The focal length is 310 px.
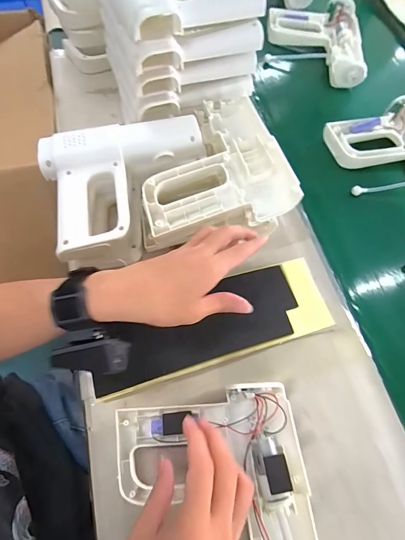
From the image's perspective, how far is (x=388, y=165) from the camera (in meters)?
0.521

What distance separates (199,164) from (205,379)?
0.861 feet

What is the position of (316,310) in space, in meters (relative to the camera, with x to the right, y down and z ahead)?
(0.146, 0.052, 0.397)

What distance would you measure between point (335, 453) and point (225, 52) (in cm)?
51.0

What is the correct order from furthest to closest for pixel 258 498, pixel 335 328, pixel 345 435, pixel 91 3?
1. pixel 91 3
2. pixel 335 328
3. pixel 345 435
4. pixel 258 498

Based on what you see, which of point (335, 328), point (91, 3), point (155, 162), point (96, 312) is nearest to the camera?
point (96, 312)

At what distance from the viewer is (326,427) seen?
339mm

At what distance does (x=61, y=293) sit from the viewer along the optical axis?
267mm

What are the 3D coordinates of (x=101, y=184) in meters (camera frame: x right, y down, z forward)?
(-0.139, -0.117, 0.423)

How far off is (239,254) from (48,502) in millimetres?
383

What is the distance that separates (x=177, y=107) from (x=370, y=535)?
552 millimetres

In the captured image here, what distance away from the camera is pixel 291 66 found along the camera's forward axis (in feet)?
2.093

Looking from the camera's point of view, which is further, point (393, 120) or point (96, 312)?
point (393, 120)

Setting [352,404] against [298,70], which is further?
[298,70]

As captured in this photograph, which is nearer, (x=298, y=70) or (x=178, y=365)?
(x=178, y=365)

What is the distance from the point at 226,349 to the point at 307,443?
0.132m

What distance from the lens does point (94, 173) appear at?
1.293 feet

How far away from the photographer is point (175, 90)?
1.427ft

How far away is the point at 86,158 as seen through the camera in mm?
386

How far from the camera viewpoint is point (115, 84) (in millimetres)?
559

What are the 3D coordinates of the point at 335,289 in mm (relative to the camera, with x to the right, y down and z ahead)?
(179, 27, 417)

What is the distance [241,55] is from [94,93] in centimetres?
27.0

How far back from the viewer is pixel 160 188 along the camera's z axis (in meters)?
0.385
